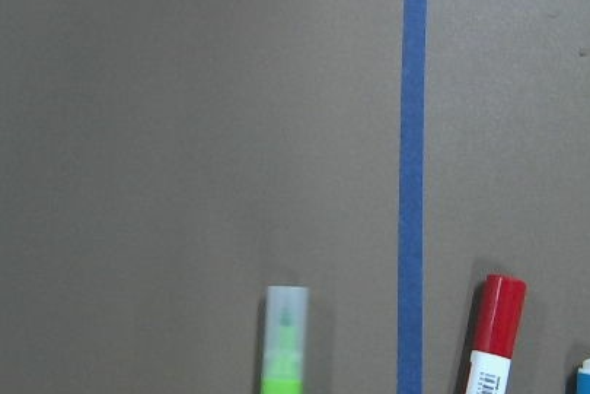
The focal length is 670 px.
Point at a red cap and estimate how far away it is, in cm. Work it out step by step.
Position in the image: (504, 292)
Opposite edges: (490, 352), (507, 276)
Size in pixels = √((507 − 490)² + (352 − 276)²) = 78 px
Real size ≈ 3.1 cm
Depth = focal length × real size ÷ size in pixels = 670 × 3.1 ÷ 78 = 26.6 cm
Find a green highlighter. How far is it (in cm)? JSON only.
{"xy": [287, 302], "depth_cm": 27.3}
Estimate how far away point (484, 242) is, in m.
0.281
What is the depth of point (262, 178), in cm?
28.6
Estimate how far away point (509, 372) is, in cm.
27.1
